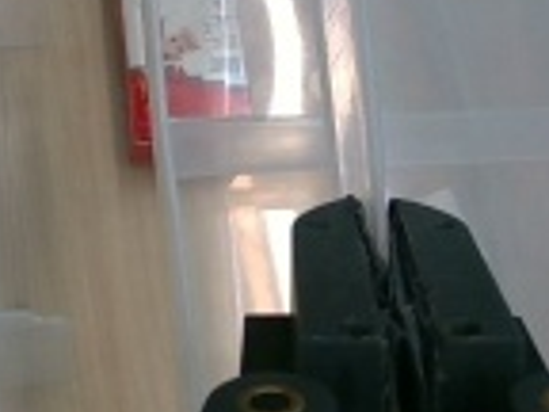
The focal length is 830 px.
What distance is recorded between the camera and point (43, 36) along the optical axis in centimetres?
30.6

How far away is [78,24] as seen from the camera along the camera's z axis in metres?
0.310

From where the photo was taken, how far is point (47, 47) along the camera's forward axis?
0.304m

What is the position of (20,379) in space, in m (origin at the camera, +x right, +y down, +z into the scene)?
(-0.080, 0.055, 0.264)

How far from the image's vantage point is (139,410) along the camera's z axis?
0.268 meters

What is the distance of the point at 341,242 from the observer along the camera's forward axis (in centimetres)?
10.6

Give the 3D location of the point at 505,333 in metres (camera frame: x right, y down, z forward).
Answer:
(0.022, 0.012, 0.079)

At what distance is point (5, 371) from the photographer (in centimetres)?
26.3

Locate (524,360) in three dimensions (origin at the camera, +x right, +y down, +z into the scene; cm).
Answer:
(2.4, 1.5, 8.0)

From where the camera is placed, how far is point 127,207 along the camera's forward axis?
29.0 cm

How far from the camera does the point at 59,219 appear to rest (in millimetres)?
284

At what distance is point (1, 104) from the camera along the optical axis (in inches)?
11.57

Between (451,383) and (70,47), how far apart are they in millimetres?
257
